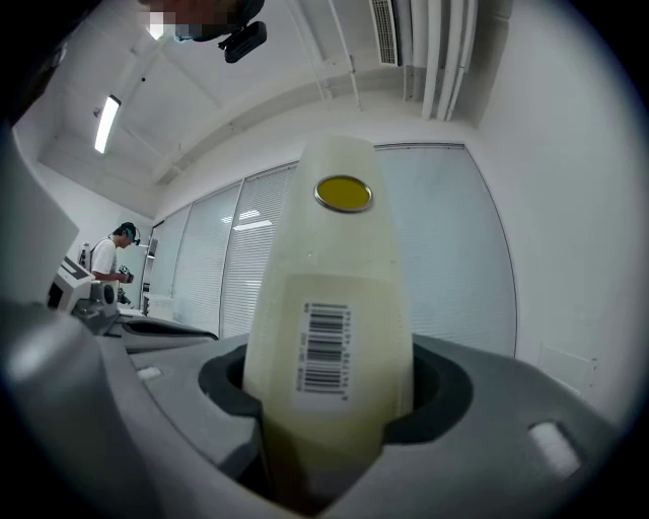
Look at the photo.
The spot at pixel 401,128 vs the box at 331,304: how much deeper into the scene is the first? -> 107.2 cm
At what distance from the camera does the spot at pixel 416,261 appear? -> 85.0 cm
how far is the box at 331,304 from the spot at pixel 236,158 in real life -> 240.5 cm
